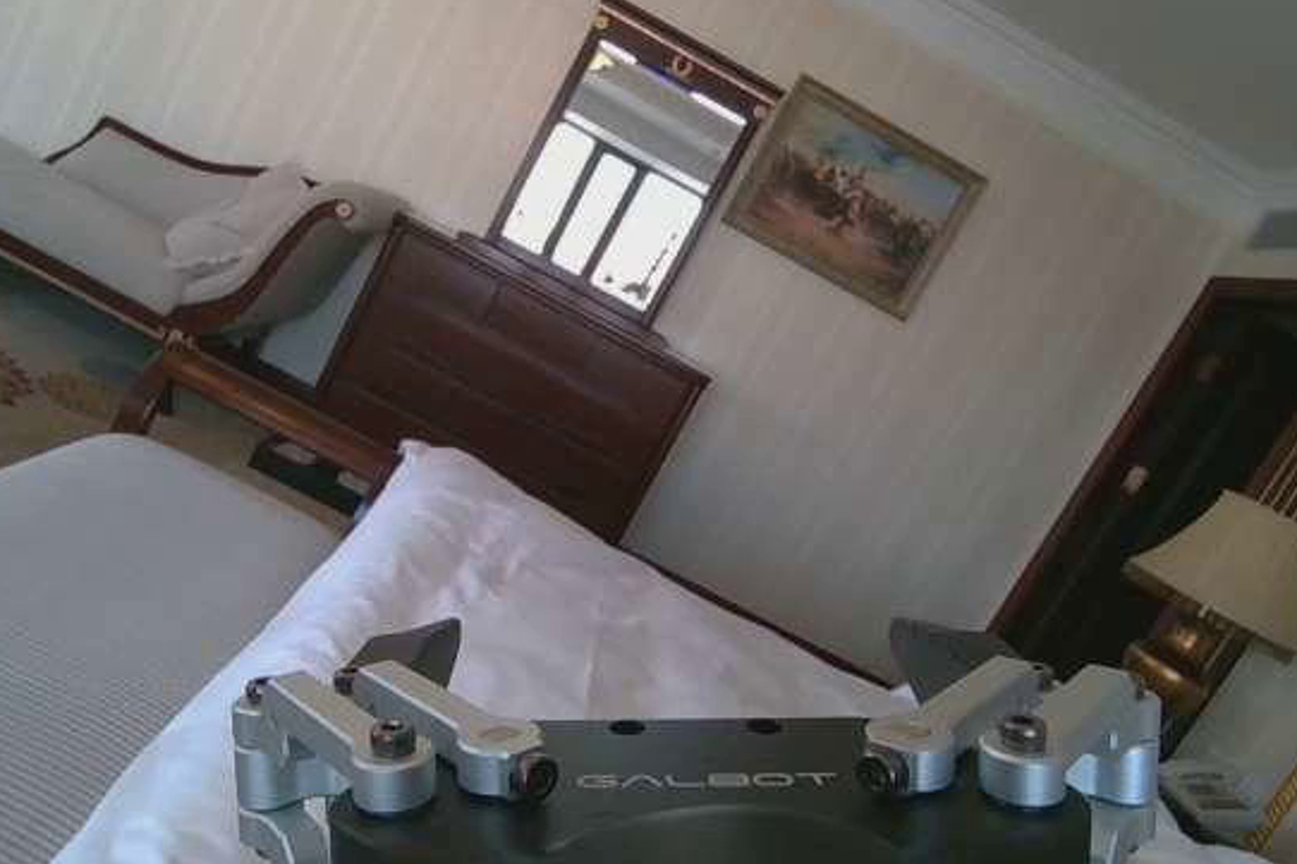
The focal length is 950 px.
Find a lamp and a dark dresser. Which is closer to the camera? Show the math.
Lamp: at (1231, 570), depth ≈ 232.2 cm
Dark dresser: at (465, 350), depth ≈ 309.2 cm
Comparison: 232.2 < 309.2
Answer: lamp
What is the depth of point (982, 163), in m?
3.479
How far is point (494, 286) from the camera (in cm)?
305.8
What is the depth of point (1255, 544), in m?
2.328
